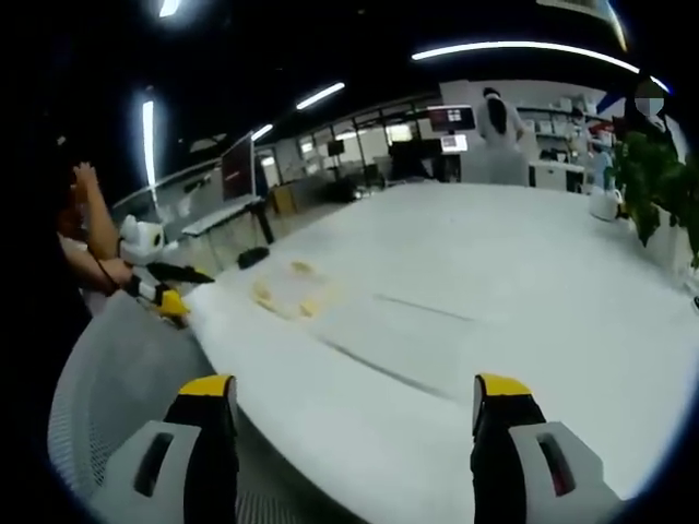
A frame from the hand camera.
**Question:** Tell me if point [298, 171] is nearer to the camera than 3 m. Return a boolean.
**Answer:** false

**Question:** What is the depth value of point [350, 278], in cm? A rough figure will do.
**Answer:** 41 cm from the camera.

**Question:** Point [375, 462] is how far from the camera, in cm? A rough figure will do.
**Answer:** Roughly 14 cm.

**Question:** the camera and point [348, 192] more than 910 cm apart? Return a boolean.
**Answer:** false

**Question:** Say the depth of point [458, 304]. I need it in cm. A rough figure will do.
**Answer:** Looks like 28 cm.

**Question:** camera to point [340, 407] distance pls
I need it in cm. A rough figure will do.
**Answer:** Roughly 19 cm.

